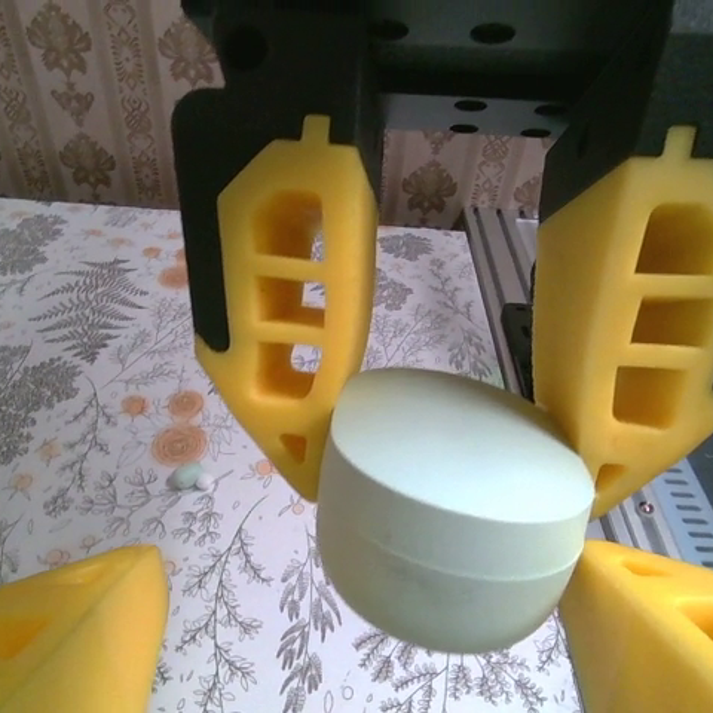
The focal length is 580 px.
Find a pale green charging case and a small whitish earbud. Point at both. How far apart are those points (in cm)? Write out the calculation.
Pale green charging case: pixel (447, 513), depth ≈ 6.9 cm
Small whitish earbud: pixel (190, 479), depth ≈ 39.0 cm
Gap across the image ≈ 13.5 cm
Depth gap = 39.0 - 6.9 = 32.1 cm
Total distance = sqrt(gap across the image^2 + depth gap^2) = sqrt(13.5^2 + 32.1^2) = 34.8 cm
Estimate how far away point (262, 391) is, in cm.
9.6
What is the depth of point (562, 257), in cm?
9.3
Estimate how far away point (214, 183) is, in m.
0.082
